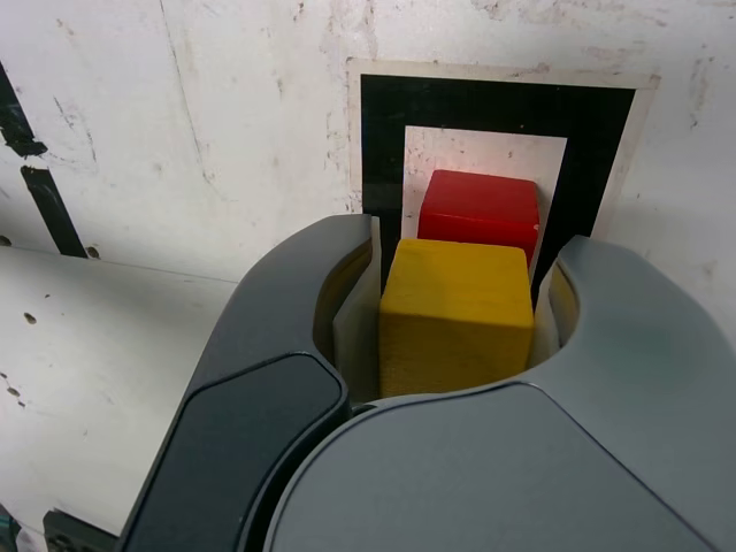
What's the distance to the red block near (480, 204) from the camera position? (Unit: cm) I'd say 16 centimeters.
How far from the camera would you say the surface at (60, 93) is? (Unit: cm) About 20 centimeters from the camera.
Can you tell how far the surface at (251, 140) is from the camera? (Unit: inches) About 8 inches from the camera.
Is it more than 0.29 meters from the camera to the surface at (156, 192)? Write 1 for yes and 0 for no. 0
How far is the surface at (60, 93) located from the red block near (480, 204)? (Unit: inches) About 8 inches apart.
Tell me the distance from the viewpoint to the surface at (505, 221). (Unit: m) It's 0.15 meters away.
